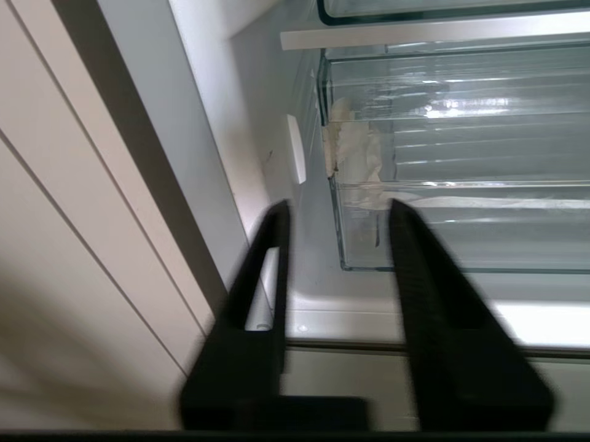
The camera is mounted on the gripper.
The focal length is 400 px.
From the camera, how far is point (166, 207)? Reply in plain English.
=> Close to 10.0 inches.
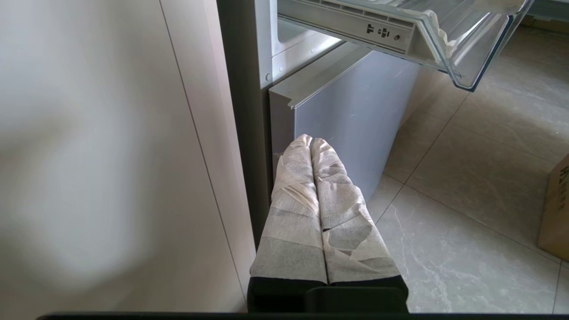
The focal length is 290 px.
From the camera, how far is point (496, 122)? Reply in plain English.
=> Close to 62.5 inches.
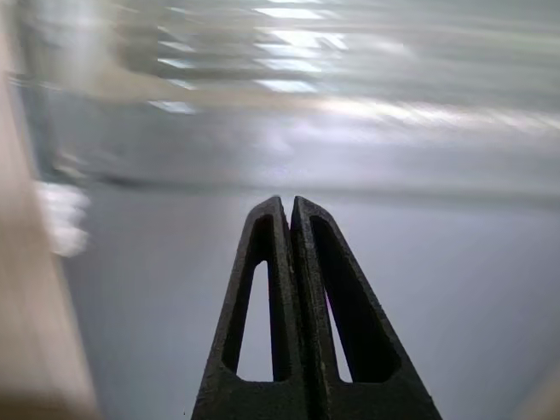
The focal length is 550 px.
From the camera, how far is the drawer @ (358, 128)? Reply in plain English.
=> Close to 17.3 inches.
